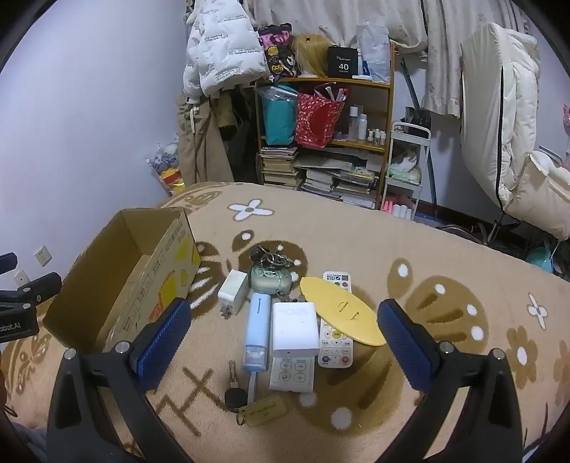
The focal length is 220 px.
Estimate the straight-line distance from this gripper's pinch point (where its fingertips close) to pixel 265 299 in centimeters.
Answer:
16.5

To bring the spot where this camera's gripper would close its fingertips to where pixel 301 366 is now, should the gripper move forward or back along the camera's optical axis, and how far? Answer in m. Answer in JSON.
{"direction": "forward", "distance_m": 0.088}

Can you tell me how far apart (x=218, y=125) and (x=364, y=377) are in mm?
1223

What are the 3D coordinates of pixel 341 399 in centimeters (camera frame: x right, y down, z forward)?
(6.5, 18.1, 19.1)

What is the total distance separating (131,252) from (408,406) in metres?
0.487

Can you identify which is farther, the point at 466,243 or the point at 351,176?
the point at 351,176

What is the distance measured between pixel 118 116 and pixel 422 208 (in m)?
1.878

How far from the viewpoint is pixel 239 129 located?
117.0 centimetres

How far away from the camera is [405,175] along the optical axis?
90.5 centimetres

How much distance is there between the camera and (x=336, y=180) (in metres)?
1.145

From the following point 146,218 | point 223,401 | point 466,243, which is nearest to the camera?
point 223,401

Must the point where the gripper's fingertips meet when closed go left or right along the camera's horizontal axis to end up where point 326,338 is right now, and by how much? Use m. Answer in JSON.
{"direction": "right", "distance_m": 0.051}

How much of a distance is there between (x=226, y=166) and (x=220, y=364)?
3.651 feet

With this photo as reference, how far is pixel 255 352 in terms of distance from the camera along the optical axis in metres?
0.227

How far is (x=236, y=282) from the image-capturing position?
286mm

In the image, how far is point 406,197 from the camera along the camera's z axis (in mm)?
1103

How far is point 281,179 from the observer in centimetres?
120.0

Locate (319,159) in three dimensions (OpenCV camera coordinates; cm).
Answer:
(19.3, -41.4, 111.6)

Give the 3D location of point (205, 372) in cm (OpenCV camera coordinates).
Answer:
(-9.5, 16.5, 21.9)

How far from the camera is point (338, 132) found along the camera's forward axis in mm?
1016

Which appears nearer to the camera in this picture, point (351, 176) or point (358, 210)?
point (358, 210)

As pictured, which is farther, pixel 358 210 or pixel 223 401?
pixel 358 210

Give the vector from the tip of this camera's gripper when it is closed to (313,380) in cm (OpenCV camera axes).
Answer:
(3.3, 12.8, 8.3)

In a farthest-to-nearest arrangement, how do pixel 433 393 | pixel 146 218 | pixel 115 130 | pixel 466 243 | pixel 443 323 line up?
pixel 115 130, pixel 466 243, pixel 146 218, pixel 443 323, pixel 433 393

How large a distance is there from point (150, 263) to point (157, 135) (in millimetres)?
1235

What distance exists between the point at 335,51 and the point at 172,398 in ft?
4.010

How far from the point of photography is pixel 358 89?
0.934 meters
